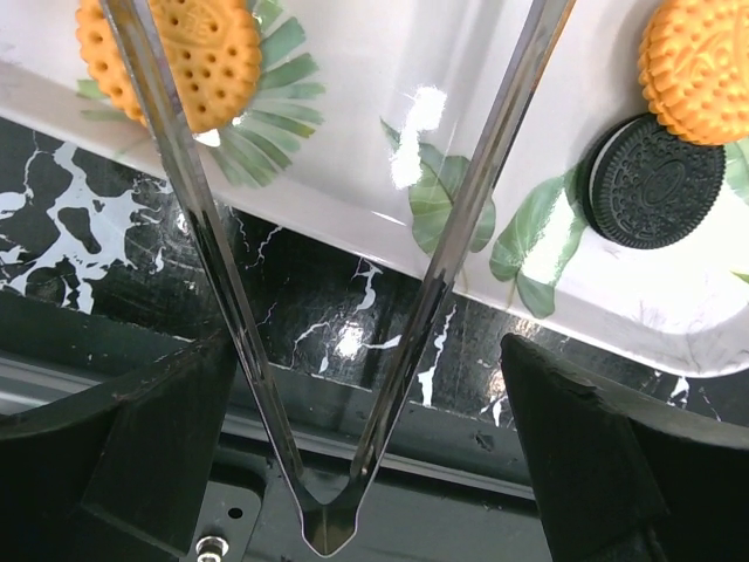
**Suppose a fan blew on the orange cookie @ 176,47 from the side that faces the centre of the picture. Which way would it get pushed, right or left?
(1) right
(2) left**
(2) left

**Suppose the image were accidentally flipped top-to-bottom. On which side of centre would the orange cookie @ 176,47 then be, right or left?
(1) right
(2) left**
(2) left

